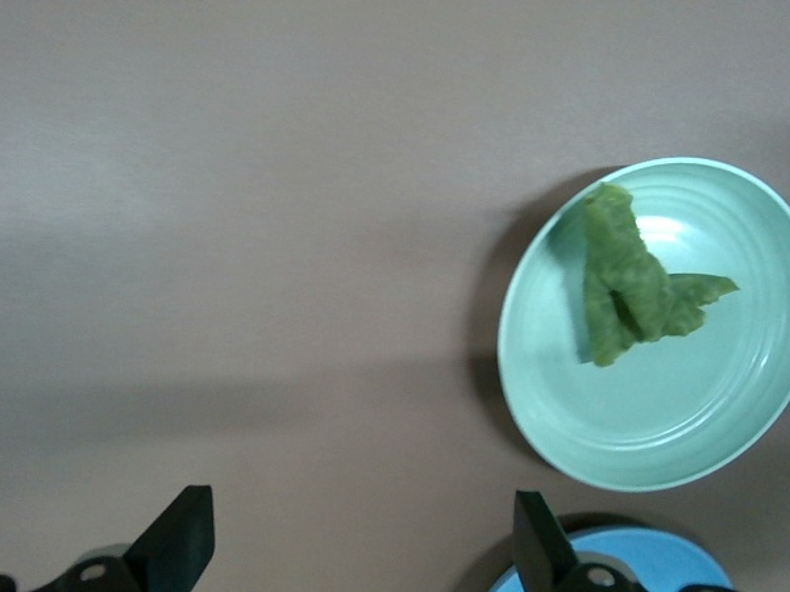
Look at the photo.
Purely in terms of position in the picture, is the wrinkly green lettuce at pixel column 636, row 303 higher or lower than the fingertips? In the picture, the wrinkly green lettuce at pixel column 636, row 303 appears higher than the fingertips.
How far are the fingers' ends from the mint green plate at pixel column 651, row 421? The separation between the fingertips and the mint green plate at pixel column 651, row 421 measures 23.6 centimeters.
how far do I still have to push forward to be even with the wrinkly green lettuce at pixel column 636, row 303 The forward distance from the fingertips along the gripper's pointing direction to the wrinkly green lettuce at pixel column 636, row 303 is 12.7 centimeters.
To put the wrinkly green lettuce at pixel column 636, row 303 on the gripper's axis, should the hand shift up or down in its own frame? To aim directly at the wrinkly green lettuce at pixel column 636, row 303, the end effector must shift, in its own frame, up.
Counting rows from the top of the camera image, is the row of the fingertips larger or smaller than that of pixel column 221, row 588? The row number is smaller for the fingertips.
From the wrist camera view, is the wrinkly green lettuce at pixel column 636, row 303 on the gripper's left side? nope
